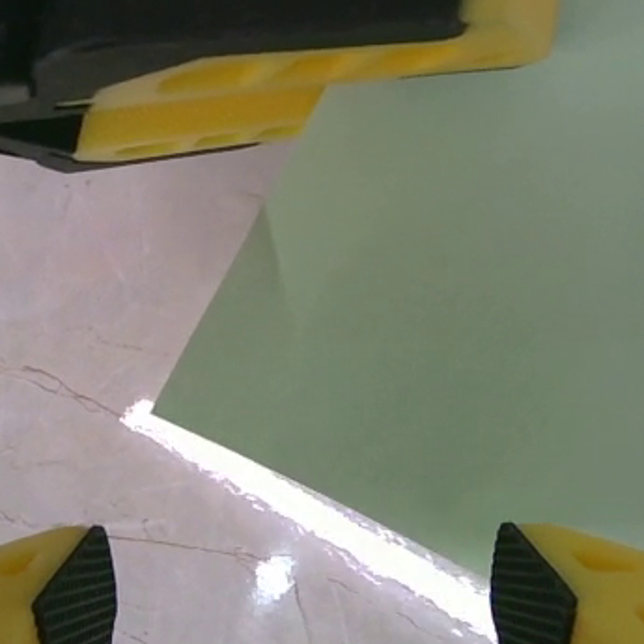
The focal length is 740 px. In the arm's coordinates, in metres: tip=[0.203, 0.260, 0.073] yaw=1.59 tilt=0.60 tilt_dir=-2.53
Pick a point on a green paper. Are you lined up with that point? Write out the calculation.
Green paper: at (529, 294)
Going straight down, the gripper lands at: (412, 462)
Offset right in the image ≈ 0.025 m
Offset up in the image ≈ 0.035 m
Image right, in the arm's axes = (cos(yaw), sin(yaw)) = (cos(1.59), sin(1.59)) = (-0.019, 1.000)
Image up, in the arm's axes = (-sin(yaw), cos(yaw)) = (-1.000, -0.019)
Move = offset right × image right + offset up × image up = 0.025 × (-0.019, 1.000) + 0.035 × (-1.000, -0.019) = (-0.035, 0.024) m
New position = tip + move = (0.203, 0.260) + (-0.035, 0.024) = (0.168, 0.284) m
Length of the move = √((-0.035)² + 0.024²) = 0.042 m
Lined up (within 0.02 m)? 0.042 ≥ 0.02, so no
